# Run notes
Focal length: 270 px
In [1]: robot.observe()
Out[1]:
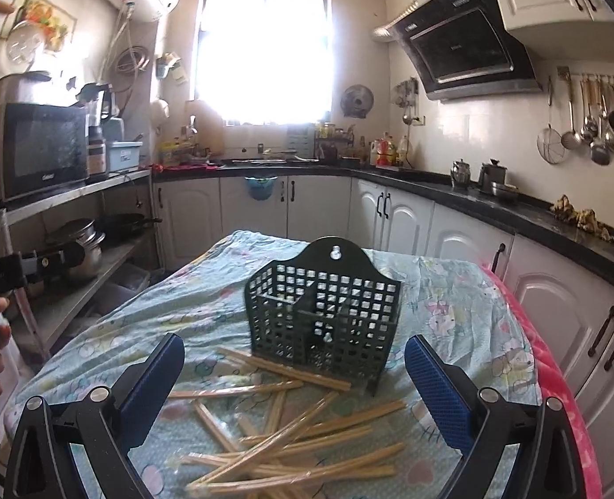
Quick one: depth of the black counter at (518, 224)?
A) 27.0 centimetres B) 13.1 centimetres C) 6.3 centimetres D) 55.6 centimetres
D)
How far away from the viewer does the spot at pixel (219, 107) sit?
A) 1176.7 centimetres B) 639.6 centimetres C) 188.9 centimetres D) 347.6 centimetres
C)
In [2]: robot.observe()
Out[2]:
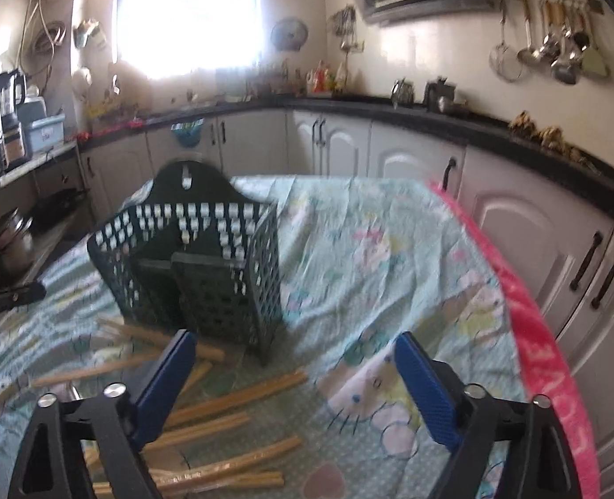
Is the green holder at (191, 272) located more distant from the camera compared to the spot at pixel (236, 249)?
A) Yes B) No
B)
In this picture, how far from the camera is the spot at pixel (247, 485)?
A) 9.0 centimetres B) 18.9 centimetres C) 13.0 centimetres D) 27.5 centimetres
C)
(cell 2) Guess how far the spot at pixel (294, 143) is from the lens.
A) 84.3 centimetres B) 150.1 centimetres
B)
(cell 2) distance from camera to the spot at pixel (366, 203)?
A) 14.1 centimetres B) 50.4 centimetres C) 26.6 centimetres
B)
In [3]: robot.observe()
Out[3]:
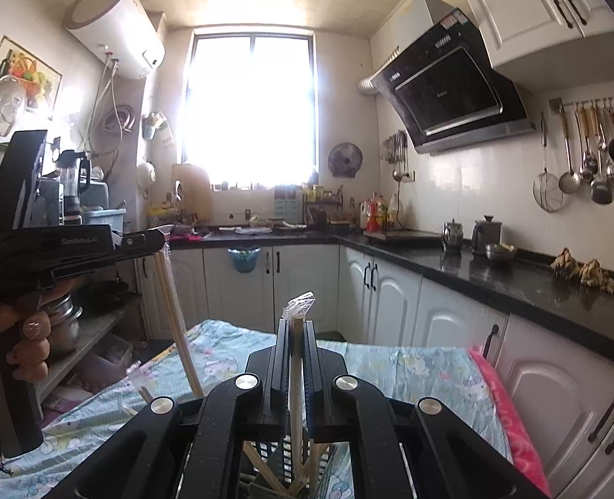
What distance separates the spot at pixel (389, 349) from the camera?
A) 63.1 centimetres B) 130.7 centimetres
A)
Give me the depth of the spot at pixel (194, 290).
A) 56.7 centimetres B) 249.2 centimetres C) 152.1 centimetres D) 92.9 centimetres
C)
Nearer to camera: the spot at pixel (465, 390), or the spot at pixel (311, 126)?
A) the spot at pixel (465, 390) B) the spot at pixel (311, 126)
A)
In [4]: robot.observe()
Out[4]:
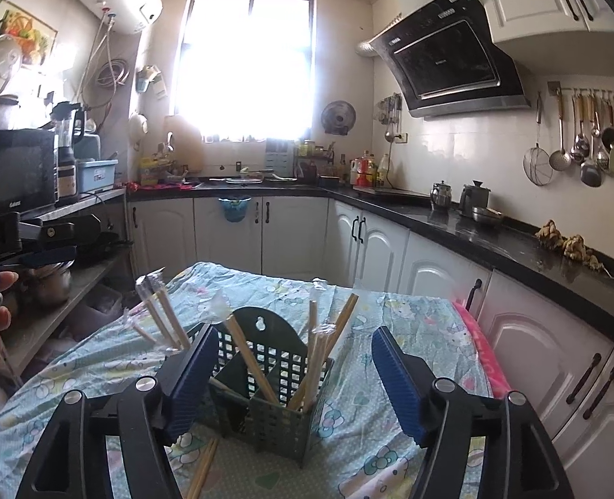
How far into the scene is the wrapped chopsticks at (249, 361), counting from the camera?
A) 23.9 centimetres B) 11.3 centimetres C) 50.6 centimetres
A)
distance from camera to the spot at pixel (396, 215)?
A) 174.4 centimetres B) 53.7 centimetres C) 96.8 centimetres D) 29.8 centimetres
C)
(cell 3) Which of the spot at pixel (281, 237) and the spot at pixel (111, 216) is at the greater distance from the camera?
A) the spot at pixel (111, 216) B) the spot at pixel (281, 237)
B)
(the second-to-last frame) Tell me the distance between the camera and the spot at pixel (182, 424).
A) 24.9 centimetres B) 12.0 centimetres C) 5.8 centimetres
C)
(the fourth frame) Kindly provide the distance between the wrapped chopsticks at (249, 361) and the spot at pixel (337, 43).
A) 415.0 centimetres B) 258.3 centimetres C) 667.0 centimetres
B)
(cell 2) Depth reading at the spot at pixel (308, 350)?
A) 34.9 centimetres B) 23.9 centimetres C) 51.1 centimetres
B)
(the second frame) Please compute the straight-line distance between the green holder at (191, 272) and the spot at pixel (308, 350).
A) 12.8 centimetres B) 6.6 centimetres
A)
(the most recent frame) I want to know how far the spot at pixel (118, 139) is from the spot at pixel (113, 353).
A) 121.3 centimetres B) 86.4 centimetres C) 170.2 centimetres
C)
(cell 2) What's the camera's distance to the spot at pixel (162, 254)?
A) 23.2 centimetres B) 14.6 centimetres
A)
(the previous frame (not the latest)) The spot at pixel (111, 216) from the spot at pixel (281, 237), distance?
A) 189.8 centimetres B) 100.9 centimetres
B)
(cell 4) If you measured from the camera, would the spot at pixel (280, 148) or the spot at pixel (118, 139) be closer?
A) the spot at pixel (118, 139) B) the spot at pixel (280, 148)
A)
